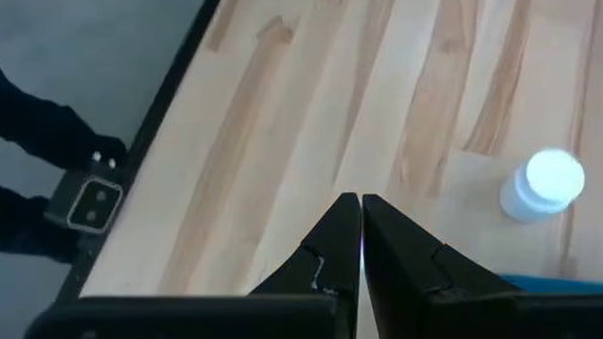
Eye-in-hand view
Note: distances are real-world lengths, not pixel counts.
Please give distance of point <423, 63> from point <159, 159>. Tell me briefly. Looks like 27.1 cm.
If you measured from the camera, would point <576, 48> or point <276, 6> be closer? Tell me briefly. Point <576, 48> is closer.
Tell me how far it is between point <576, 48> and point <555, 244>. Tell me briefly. ~18.2 cm
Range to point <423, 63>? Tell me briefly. Approximately 37.0 cm.
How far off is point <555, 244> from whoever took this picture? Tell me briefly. It's about 30.1 cm away.
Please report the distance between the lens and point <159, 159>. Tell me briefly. Around 40.0 cm.
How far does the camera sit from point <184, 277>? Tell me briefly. Point <184, 277> sits about 35.9 cm away.
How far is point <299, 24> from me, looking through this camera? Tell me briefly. Approximately 41.4 cm.
